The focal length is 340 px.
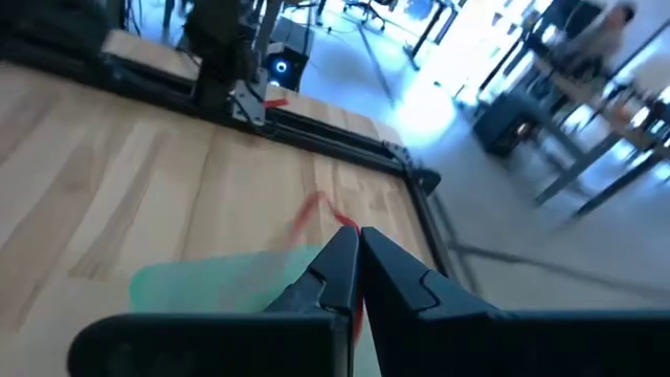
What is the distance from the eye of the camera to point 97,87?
0.469 m

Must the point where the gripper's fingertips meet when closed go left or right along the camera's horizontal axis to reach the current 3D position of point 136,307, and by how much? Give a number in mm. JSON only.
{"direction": "left", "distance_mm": 156}

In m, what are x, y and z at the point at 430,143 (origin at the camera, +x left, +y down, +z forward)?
(-0.854, -0.373, 2.977)

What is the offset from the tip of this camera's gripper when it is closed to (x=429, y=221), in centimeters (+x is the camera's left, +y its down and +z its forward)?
(-15.0, 3.9, 45.7)

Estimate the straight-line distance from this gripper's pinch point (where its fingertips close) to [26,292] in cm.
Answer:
31.4

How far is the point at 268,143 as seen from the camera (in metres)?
0.549

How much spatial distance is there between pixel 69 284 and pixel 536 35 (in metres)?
4.346

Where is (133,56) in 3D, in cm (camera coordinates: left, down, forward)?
(32.9, -21.6, 55.8)

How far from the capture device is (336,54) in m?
3.549

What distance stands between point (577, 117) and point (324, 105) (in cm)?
335.9

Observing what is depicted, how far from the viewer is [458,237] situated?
2.155 m

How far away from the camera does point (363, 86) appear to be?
3.259 meters

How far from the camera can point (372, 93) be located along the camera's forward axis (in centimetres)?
322.1

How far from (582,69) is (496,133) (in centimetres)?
109.0

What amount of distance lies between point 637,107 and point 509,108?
1001mm

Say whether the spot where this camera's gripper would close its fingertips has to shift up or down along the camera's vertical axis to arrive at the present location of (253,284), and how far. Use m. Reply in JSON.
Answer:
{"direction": "down", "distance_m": 0.080}

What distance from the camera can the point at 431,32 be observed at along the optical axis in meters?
4.410

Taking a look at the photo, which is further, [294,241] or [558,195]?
[558,195]

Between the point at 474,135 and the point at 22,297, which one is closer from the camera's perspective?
the point at 22,297

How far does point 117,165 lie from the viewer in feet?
1.300

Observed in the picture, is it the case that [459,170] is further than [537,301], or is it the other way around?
[459,170]

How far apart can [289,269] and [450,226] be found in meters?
2.036

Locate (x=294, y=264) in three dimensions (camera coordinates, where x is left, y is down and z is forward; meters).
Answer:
(0.040, 0.080, 0.353)

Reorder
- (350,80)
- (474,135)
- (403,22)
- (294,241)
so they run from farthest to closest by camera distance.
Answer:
1. (403,22)
2. (474,135)
3. (350,80)
4. (294,241)

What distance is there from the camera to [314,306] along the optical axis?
0.060 metres

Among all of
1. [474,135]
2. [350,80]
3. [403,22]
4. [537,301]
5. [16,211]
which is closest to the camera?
[16,211]

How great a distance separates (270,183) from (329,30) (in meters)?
3.984
